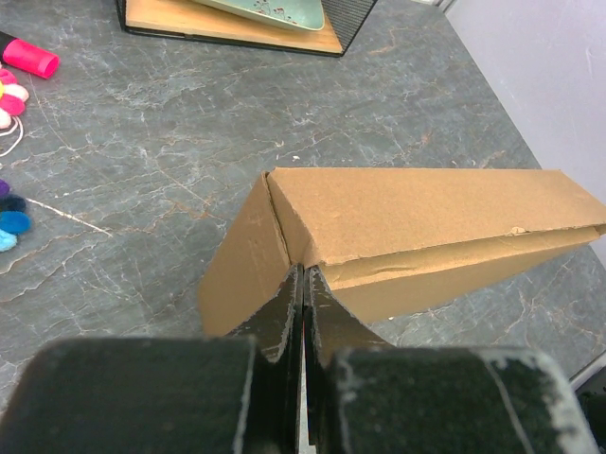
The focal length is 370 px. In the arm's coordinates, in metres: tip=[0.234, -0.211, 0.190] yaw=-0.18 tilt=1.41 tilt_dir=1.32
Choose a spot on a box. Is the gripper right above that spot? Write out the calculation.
Box: pixel (402, 240)
Going straight down, the gripper lands at: (304, 274)
Offset right in the picture ≈ 0.040 m
Offset up in the picture ≈ 0.017 m
Picture right, in the arm's axes = (cos(yaw), sin(yaw)) = (cos(-0.18), sin(-0.18)) = (0.984, -0.179)
Picture up, in the arm's axes = (-sin(yaw), cos(yaw)) = (0.179, 0.984)
Move = offset right × picture right + offset up × picture up = 0.040 × (0.984, -0.179) + 0.017 × (0.179, 0.984) = (0.042, 0.010) m
Target = tip + move = (0.234, -0.211) + (0.042, 0.010) = (0.276, -0.201) m
Distance to move = √(0.042² + 0.010²) = 0.043 m
Lined up (within 0.02 m)? 0.043 ≥ 0.02, so no
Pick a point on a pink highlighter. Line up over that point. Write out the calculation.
Pink highlighter: pixel (20, 54)
Going straight down, the gripper lands at: (304, 274)
Offset right in the picture ≈ -0.200 m
Offset up in the picture ≈ 0.231 m
Picture right, in the arm's axes = (cos(yaw), sin(yaw)) = (cos(-0.18), sin(-0.18)) = (0.984, -0.179)
Picture up, in the arm's axes = (-sin(yaw), cos(yaw)) = (0.179, 0.984)
Move = offset right × picture right + offset up × picture up = -0.200 × (0.984, -0.179) + 0.231 × (0.179, 0.984) = (-0.155, 0.263) m
Target = tip + move = (0.234, -0.211) + (-0.155, 0.263) = (0.079, 0.052) m
Distance to move = √((-0.155)² + 0.263²) = 0.305 m
Lined up already (within 0.02 m)? 0.305 ≥ 0.02, so no
